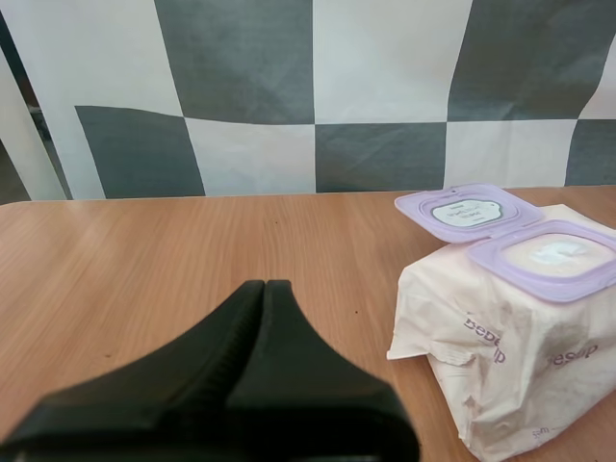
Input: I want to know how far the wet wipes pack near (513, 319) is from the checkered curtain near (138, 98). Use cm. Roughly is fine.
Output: Roughly 42 centimeters.
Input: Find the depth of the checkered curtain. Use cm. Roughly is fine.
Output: Roughly 41 centimeters.
